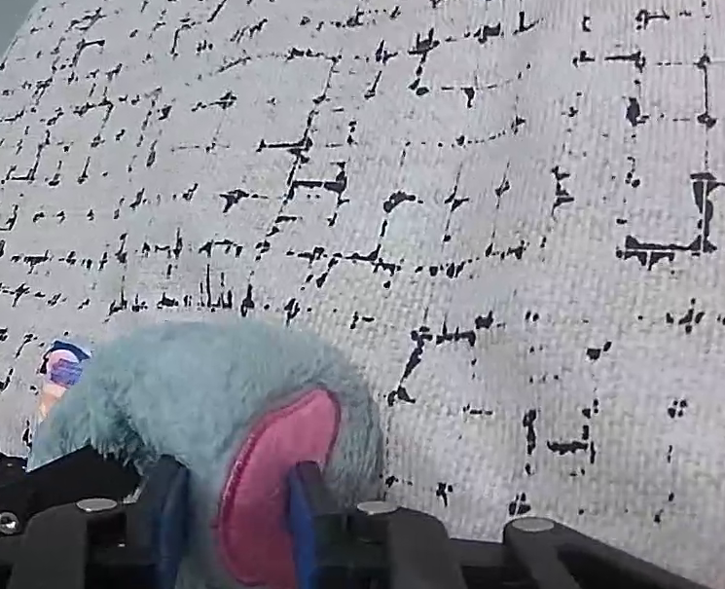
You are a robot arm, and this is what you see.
Prompt: Is the spot at pixel (639, 532) more in the foreground than the spot at pixel (400, 492)? True or false?
Response: true

Prompt: how far away is the spot at pixel (480, 314) from the camera in this shot
Give it in millimeters.
Response: 190

Prompt: Judging by depth only, is the spot at pixel (518, 383) nearer to the viewer than the spot at pixel (666, 475)? True or false?
Response: false

Prompt: Is the distance from the camera to the spot at pixel (429, 422) smaller than the distance from the camera to the spot at pixel (208, 546)? True or false?
Response: false

Prompt: What's the 3D distance the spot at pixel (666, 475) to the spot at pixel (480, 314) (millimeters)?
Response: 70

Prompt: What is the Euclidean distance between the spot at pixel (639, 532) and the spot at pixel (518, 383) (millimeters)?
Response: 51

